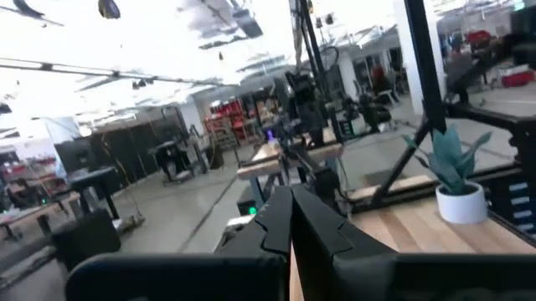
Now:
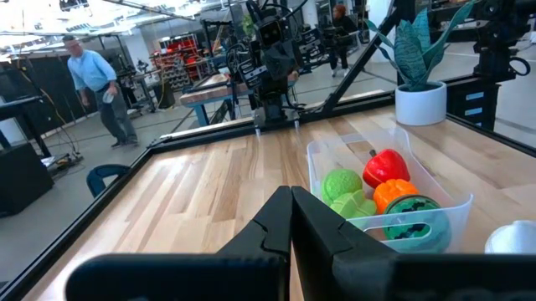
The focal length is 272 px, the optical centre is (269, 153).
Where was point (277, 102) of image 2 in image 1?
[331, 196]
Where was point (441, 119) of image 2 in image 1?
[484, 219]
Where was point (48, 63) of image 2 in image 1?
[120, 134]
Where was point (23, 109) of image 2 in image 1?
[102, 179]
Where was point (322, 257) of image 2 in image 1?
on the gripper
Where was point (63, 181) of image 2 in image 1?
[129, 243]
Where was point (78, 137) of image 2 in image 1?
[140, 199]
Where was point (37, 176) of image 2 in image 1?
[108, 237]
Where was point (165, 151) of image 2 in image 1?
hidden
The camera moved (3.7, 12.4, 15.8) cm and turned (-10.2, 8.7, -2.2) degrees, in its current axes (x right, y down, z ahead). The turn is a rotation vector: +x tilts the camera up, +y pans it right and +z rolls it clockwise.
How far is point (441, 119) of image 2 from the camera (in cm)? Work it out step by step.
In image 1: (484, 219)
Lens distortion: small
Corrected for the turn = (484, 219) rotated by (10.2, -8.7, 2.2) degrees = (418, 172)
Disparity in y = 172 − 119 = 53 px
Pixels from centre = 172 − 153 = 19 px
Depth = (focal length × move down − pixels from centre × move ahead) ÷ disparity = (272 × 12.4 − 19 × 15.8) ÷ 53 = (3372.8 − 300.2) ÷ 53 = 3072.6 ÷ 53 = 58.0 cm
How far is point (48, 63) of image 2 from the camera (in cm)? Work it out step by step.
In image 1: (120, 134)
Lens distortion: small
Corrected for the turn = (120, 134) rotated by (10.2, -8.7, 2.2) degrees = (57, 72)
Disparity in x = 57 − 48 = 9 px, too small to triangulate
Estimated depth ≈ 400.0 cm
